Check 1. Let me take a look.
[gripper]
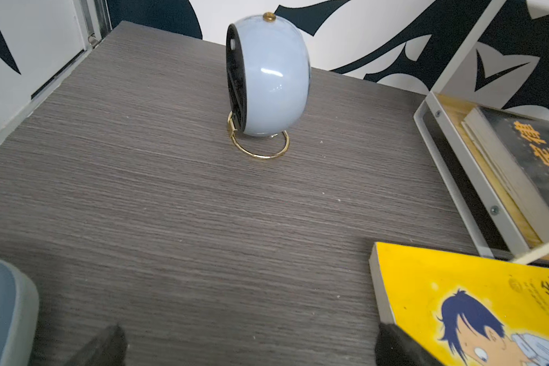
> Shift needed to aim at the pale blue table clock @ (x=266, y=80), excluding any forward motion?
right 15 mm, then up 70 mm
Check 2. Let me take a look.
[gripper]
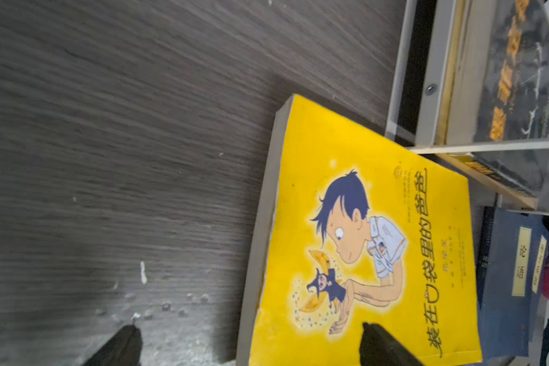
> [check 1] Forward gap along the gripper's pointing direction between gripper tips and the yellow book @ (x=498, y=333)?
53 mm
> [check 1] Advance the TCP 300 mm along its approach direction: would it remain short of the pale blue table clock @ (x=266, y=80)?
nope
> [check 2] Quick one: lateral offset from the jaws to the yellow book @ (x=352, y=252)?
right 69 mm
